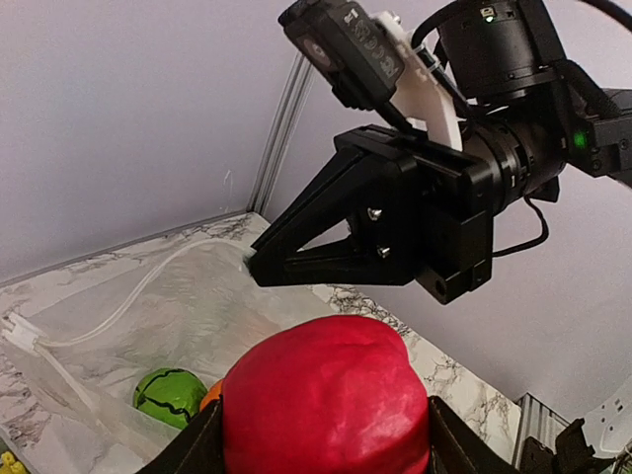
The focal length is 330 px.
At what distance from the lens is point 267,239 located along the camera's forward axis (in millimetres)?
154

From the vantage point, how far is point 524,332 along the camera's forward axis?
51.8 cm

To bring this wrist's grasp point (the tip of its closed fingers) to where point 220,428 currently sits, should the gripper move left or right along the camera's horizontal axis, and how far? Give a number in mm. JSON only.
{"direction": "left", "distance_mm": 30}

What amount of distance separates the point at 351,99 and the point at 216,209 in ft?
1.963

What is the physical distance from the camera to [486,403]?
0.488m

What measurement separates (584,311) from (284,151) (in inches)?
26.82

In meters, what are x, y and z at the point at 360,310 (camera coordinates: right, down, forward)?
(0.071, 0.122, 0.596)

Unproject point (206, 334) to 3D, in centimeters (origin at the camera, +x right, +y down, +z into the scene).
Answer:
(-15.8, 12.4, 42.7)

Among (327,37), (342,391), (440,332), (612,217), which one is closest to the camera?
(342,391)

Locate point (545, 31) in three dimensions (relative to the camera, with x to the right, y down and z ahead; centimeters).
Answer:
(12.9, -12.3, 13.6)

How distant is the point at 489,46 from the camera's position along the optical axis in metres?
0.146

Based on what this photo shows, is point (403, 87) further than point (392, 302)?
No

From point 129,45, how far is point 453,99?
0.431 m

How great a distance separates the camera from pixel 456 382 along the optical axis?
0.513 metres

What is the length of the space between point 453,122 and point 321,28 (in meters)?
0.068

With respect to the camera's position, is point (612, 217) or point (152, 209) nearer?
point (612, 217)

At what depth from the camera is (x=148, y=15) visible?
1.091 feet

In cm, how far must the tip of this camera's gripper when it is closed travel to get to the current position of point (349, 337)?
2.7

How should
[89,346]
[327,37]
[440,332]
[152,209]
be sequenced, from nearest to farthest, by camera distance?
1. [327,37]
2. [89,346]
3. [152,209]
4. [440,332]

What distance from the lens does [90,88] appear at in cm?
33.2

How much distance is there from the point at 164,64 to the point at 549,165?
1.602 ft

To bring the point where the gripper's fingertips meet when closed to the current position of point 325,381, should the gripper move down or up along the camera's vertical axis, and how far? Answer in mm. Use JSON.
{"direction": "up", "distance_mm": 18}

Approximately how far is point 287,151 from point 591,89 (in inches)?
24.90

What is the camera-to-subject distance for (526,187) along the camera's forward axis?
0.533 feet

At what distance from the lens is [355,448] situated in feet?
0.231

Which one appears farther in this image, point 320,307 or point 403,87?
point 320,307

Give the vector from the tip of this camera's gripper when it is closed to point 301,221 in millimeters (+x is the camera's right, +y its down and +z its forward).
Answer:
(-10, -63, 53)
